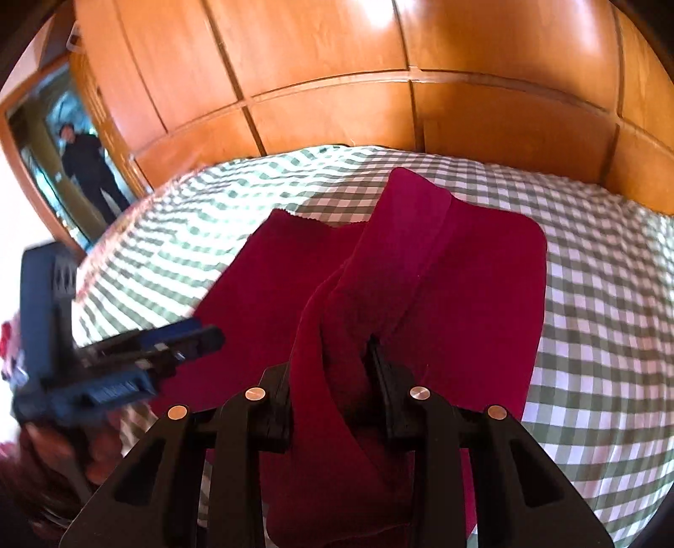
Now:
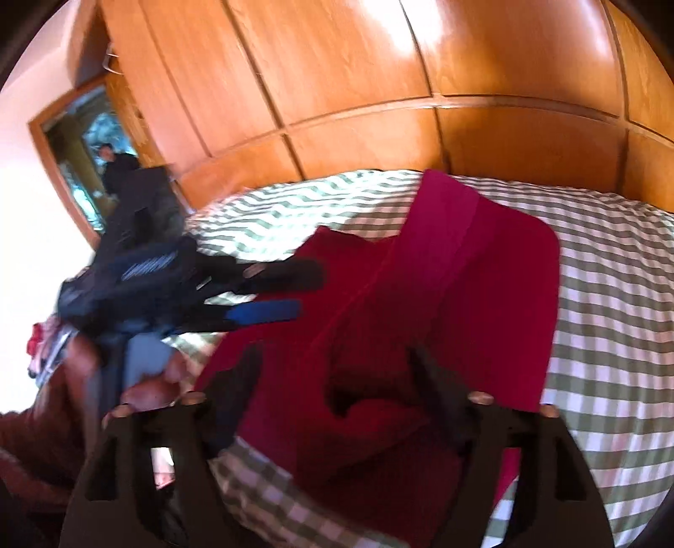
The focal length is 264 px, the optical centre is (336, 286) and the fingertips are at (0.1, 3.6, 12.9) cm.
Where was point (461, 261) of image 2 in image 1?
[437, 256]
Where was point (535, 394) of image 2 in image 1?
[518, 406]
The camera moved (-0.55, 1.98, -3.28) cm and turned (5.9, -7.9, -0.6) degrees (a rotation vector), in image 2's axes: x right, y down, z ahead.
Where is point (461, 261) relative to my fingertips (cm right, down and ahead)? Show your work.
Same point in image 1: (437, 256)
Lens distortion: small
Without the rotation = (437, 256) rotated by (-5.9, 7.9, 0.6) degrees = (481, 284)
Parallax in y = 284 − 261 = 23 px
Pixels from centre = 284 − 286 = -2 px
Depth = (focal length × move down − pixels from centre × move ahead) / parallax = (264 × 1.98 − (-2) × (-3.28)) / 23 = (522.72 − 6.56) / 23 = 516.16 / 23 = 22.4 cm
Right of the camera ≈ 11.6 cm
Down from the camera ≈ -2.3 cm
From the fingertips = (right, down, depth) − fingertips = (11.6, -2.3, 22.4) − (0.1, 3.6, 12.9) = (11.5, -5.9, 9.5) cm
Between the fingers? no
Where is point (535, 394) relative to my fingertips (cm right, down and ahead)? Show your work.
Same point in image 1: (518, 406)
Lens distortion: too large to triangulate
Depth ≈ 13.1 cm
Right of the camera ≈ 13.7 cm
Down from the camera ≈ 7.4 cm
From the fingertips = (right, down, depth) − fingertips = (13.7, 7.4, 13.1) − (0.1, 3.6, 12.9) = (13.6, 3.8, 0.2) cm
Between the fingers? no
